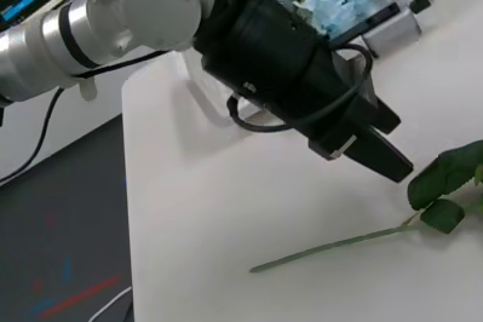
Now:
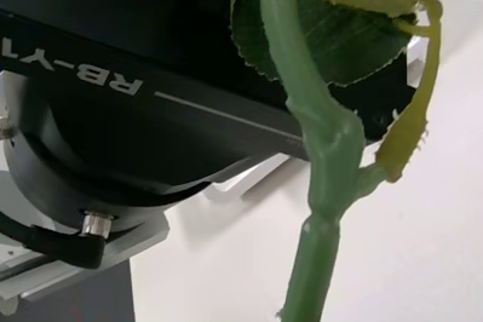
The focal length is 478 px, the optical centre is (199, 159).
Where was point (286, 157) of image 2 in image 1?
hidden
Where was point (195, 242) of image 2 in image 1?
[191, 158]
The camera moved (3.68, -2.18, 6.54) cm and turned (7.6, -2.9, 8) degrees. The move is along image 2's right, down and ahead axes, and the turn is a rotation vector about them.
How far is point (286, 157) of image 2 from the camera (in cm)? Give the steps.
Match in image 1: hidden, so can't triangulate
Depth ≈ 64.1 cm
